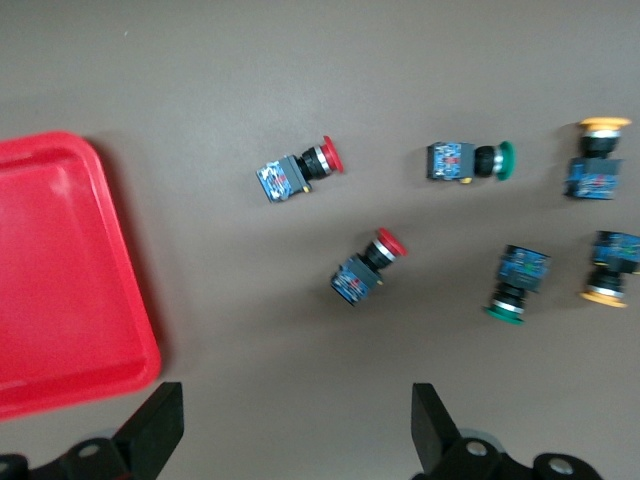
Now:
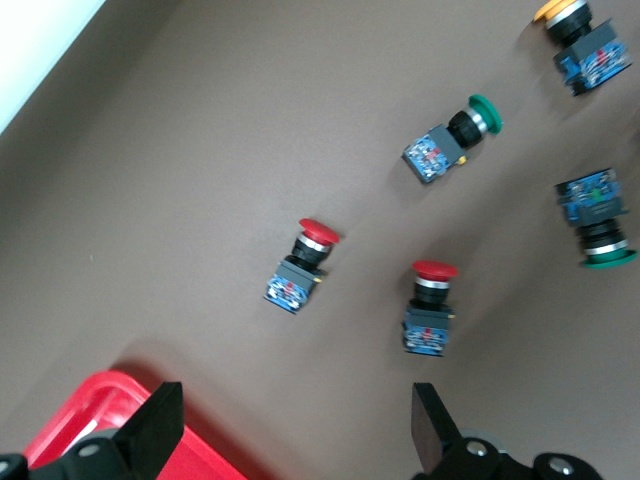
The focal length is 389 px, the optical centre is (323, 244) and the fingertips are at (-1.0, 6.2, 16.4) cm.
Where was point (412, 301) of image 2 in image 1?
[359, 254]
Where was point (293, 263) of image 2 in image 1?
[297, 163]
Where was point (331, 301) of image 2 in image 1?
[302, 213]
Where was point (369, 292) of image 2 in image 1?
[333, 226]
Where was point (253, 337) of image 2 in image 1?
[220, 199]
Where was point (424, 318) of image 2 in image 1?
[361, 270]
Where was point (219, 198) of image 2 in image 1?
[271, 70]
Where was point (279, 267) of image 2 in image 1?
[284, 158]
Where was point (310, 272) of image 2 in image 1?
[305, 179]
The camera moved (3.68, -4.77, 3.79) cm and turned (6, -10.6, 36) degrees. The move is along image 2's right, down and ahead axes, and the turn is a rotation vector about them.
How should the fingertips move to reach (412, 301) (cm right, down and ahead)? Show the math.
Match in image 1: (359, 254)
Lens distortion: small
Corrected for the turn = (359, 254) rotated by (-6, 10.6, -36) degrees = (441, 247)
Disparity in y = 247 - 301 = -54 px
Pixels from centre = 247 - 244 = 3 px
Depth = (focal length * move down - pixels from centre * move ahead) / disparity = (389 * (-4.77) - 3 * 3.79) / (-54) = (-1855.53 - 11.37) / (-54) = -1866.9 / (-54) = 34.6 cm
Right of the camera = (x - centre x) * depth / focal length = (412 - 323) * 34.6 / 389 = 7.9 cm
Down from the camera = (y - centre y) * depth / focal length = (301 - 244) * 34.6 / 389 = 5.1 cm
Offset = (right, down, depth) - fingertips = (7.9, 5.1, 34.6) - (-1.0, 6.2, 16.4) = (8.9, -1.1, 18.2) cm
Would the fingertips close on that exact spot? no
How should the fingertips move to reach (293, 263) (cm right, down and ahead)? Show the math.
Match in image 1: (297, 163)
Lens distortion: small
Corrected for the turn = (297, 163) rotated by (-6, 10.6, -36) degrees = (335, 211)
Disparity in y = 211 - 263 = -52 px
Pixels from centre = 211 - 244 = -33 px
Depth = (focal length * move down - pixels from centre * move ahead) / disparity = (389 * (-4.77) - (-33) * 3.79) / (-52) = (-1855.53 - (-125.07)) / (-52) = -1730.46 / (-52) = 33.3 cm
Right of the camera = (x - centre x) * depth / focal length = (293 - 323) * 33.3 / 389 = -2.6 cm
Down from the camera = (y - centre y) * depth / focal length = (263 - 244) * 33.3 / 389 = 1.6 cm
Offset = (right, down, depth) - fingertips = (-2.6, 1.6, 33.3) - (-1.0, 6.2, 16.4) = (-1.6, -4.6, 16.9) cm
Would the fingertips close on that exact spot? no
